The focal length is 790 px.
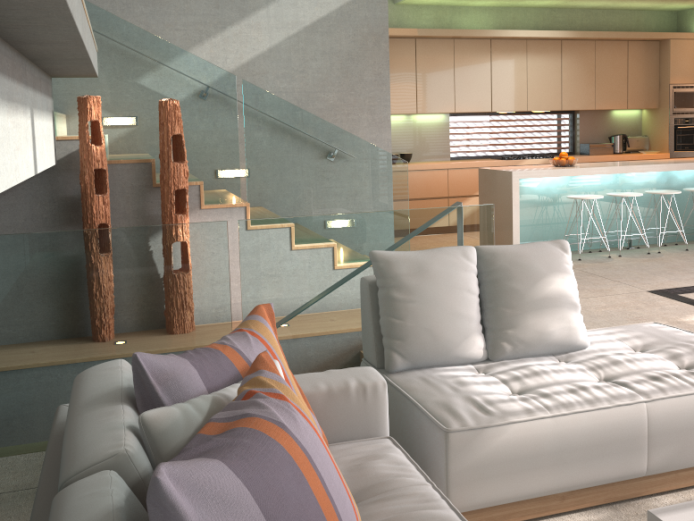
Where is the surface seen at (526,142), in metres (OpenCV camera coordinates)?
(2.54, -1.66, 10.95)

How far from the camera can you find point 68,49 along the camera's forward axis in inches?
138

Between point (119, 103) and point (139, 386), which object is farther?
point (119, 103)

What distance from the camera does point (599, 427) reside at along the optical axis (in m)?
2.80

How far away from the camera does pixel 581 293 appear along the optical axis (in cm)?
636

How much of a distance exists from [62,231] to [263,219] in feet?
2.89

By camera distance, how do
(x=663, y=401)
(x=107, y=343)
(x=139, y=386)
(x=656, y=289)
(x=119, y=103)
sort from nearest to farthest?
(x=139, y=386)
(x=663, y=401)
(x=107, y=343)
(x=119, y=103)
(x=656, y=289)

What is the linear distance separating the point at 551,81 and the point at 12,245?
27.4ft

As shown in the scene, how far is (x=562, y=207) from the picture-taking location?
27.2ft

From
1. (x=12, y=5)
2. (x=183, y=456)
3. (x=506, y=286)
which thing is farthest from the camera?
(x=506, y=286)

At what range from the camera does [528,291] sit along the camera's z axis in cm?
340

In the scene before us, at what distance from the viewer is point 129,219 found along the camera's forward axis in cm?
558

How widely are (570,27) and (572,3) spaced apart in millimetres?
601

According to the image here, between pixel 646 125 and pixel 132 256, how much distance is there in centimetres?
941

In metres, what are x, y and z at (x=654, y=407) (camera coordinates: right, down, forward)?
(1.11, 0.53, 2.86)

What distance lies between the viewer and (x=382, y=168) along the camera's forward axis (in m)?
6.11

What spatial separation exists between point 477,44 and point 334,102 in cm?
349

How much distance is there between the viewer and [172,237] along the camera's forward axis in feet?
12.0

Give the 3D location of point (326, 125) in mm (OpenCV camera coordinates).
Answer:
(-156, -1021, 5934)

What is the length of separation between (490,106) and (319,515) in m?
9.13

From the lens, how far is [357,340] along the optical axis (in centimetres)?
399

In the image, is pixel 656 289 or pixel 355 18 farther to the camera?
pixel 355 18

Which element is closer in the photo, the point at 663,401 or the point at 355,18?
the point at 663,401
